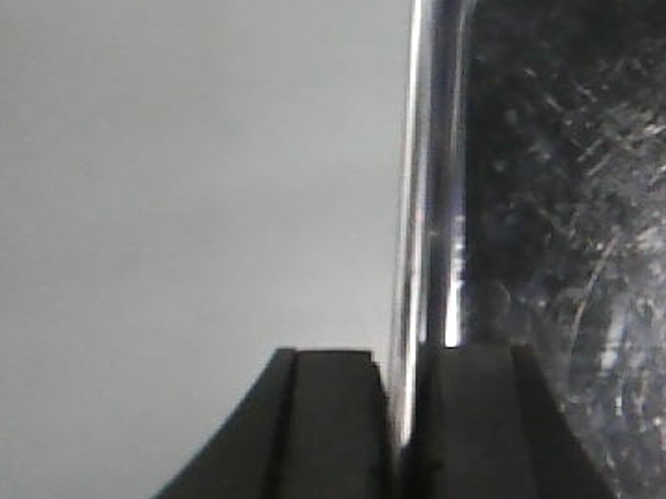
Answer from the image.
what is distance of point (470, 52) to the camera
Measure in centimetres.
About 18.0 cm from the camera.
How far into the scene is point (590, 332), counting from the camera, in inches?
Looks like 6.4 in.
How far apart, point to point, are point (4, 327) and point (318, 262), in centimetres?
Estimated: 45.8 cm.
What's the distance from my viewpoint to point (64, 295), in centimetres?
Roughly 126.2 cm from the viewpoint.
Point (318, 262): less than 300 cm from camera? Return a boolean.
True
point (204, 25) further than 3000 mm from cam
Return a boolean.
False
